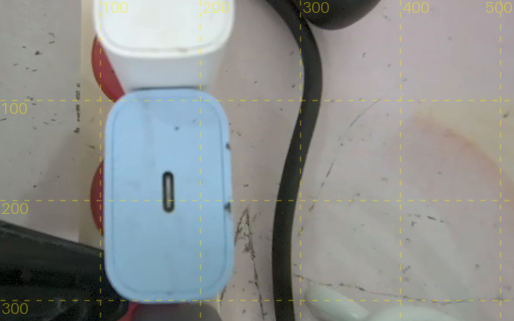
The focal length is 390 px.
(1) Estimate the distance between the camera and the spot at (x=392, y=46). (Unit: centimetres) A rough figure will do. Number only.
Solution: 18
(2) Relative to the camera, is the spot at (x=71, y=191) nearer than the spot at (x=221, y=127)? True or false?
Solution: false
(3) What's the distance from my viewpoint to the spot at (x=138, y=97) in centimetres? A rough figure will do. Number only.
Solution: 8
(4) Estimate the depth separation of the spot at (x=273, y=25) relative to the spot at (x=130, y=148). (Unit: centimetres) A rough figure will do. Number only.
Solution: 9
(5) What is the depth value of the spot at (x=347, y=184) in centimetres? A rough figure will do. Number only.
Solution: 17
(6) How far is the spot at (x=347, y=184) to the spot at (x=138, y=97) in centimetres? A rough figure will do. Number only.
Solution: 11
